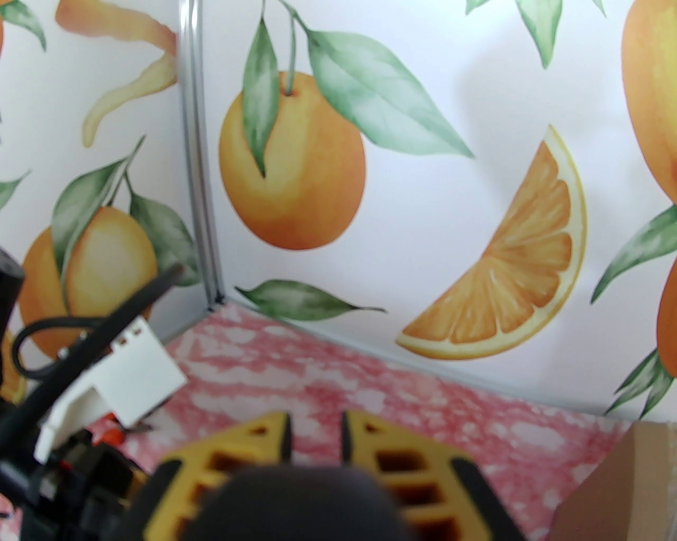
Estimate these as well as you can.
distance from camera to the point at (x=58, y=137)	38 centimeters
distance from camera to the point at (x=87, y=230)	46 centimeters
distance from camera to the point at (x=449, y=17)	31 centimeters
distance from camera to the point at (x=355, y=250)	50 centimeters
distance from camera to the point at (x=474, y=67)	32 centimeters
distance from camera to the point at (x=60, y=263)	43 centimeters
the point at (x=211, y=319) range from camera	61 centimeters
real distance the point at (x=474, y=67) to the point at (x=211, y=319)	57 centimeters
